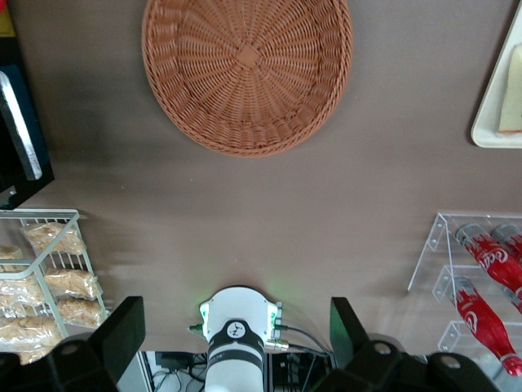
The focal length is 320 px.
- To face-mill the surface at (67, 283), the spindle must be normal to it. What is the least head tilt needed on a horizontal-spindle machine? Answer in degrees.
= 82
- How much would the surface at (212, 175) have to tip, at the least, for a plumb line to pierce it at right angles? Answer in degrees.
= 0
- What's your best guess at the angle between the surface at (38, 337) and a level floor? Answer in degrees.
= 3
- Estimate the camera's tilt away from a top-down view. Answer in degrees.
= 30
